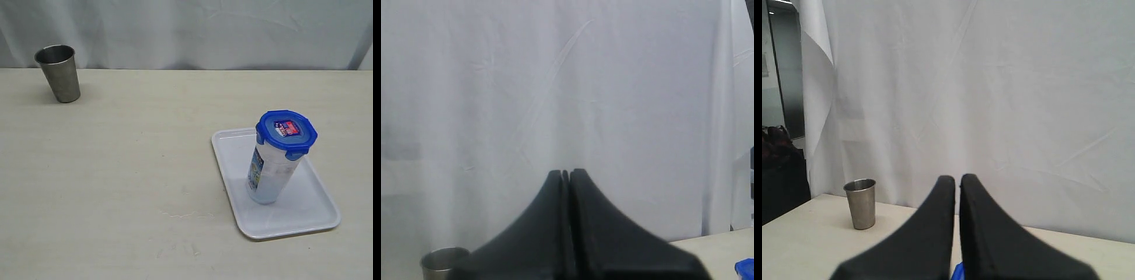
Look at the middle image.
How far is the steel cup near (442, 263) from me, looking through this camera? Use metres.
Estimated at 0.554 metres.

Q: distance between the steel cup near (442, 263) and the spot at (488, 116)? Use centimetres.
I'd say 31.5 centimetres.

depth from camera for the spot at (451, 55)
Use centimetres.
62.7 centimetres, roughly.

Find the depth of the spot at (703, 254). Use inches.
Somewhere near 33.7 inches.

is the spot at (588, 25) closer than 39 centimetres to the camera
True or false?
False

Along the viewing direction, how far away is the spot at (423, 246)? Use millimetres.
It's about 647 millimetres away.

